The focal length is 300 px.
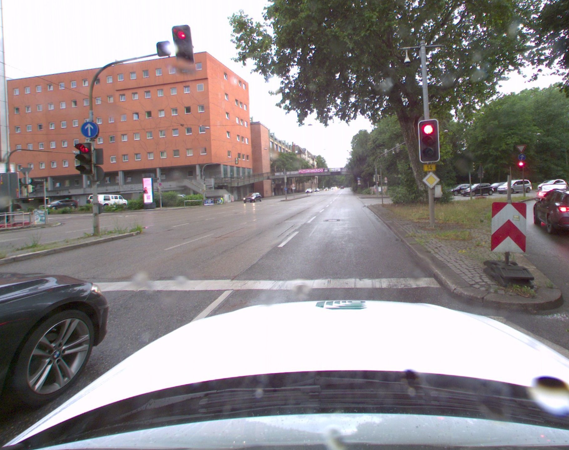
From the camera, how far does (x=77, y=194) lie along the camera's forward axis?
6814 centimetres

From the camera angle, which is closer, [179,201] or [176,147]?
[179,201]

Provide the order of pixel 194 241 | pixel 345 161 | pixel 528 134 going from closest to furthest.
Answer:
1. pixel 194 241
2. pixel 528 134
3. pixel 345 161

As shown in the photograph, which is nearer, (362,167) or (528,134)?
(528,134)

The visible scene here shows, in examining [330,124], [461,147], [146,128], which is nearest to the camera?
[330,124]

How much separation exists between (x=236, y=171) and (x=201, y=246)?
5988cm

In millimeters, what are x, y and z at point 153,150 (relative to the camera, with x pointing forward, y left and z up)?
(62079, 24363, 14366)

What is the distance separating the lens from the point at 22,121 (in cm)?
7144

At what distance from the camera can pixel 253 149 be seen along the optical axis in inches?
3122

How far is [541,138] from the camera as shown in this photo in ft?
168

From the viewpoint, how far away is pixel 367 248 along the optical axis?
24.6ft

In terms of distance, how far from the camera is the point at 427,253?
245 inches

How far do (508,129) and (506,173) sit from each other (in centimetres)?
1159

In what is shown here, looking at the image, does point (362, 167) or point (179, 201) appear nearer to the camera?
point (179, 201)

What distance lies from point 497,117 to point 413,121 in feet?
137

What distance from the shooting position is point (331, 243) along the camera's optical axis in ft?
27.7

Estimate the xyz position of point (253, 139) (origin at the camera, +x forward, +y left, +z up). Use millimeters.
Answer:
(79108, 7649, 21912)

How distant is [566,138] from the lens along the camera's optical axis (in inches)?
1790

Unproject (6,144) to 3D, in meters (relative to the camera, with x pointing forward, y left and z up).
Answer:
(27.15, 21.14, 6.37)

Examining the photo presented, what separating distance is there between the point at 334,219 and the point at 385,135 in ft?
151

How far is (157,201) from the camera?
159 ft

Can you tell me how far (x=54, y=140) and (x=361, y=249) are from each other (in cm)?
8024

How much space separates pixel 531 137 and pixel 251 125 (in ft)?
203
